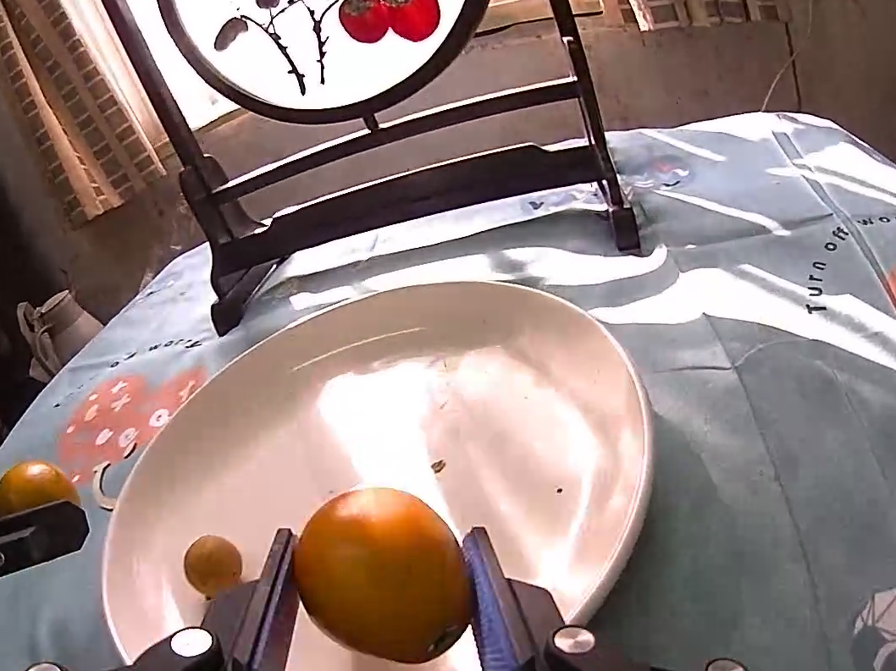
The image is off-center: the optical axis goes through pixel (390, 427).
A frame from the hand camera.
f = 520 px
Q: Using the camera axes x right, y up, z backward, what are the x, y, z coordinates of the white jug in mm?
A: (-681, 165, -910)
